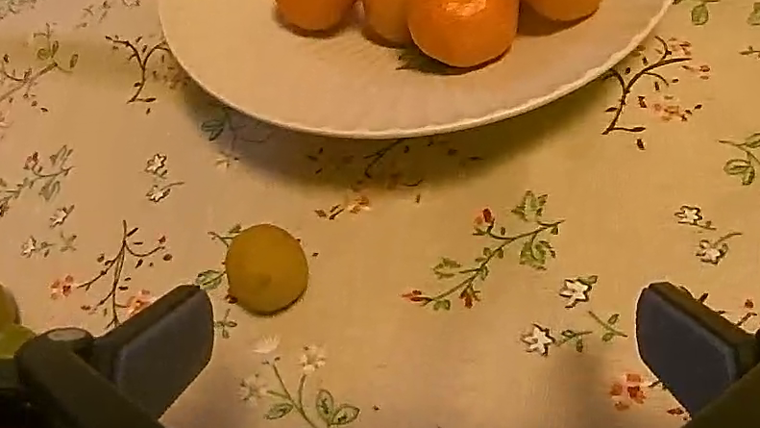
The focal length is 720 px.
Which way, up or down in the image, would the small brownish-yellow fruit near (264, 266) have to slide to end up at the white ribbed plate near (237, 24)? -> up
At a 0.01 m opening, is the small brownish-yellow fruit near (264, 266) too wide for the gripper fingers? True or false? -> true
